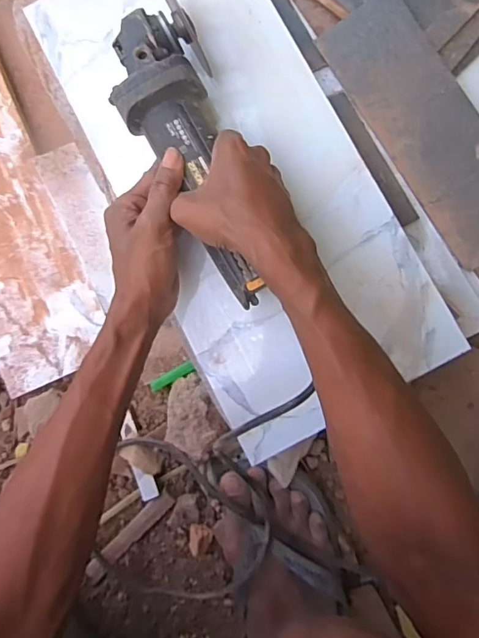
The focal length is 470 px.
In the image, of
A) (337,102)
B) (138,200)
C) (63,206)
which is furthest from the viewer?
(63,206)

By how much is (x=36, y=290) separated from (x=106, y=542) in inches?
11.12

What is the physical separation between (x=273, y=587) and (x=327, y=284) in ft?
1.105

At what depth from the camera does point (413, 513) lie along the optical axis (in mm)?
322

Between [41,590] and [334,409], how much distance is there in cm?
20.7

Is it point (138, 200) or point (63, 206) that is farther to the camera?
point (63, 206)

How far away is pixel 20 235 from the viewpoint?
541 mm

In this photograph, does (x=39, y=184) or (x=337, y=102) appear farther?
(x=39, y=184)

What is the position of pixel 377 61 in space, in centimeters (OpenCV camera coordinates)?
(14.5, -27.2, 42.3)

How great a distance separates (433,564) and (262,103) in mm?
366

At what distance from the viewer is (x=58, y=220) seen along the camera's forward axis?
1.724 ft

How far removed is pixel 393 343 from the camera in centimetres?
43.8

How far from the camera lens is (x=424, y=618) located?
32.9 cm

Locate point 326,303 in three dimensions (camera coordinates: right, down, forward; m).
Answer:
(0.060, -0.019, 0.326)

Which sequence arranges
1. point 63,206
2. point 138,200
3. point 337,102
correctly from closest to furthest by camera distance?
1. point 138,200
2. point 337,102
3. point 63,206

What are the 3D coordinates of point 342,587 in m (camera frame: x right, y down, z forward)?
(0.104, 0.242, 0.555)

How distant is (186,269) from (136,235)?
4.06 inches

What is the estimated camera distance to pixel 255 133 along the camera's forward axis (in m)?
0.412

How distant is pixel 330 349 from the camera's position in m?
0.326

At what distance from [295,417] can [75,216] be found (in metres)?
0.316

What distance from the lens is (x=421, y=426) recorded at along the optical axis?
321 mm

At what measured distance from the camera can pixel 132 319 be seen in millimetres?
364
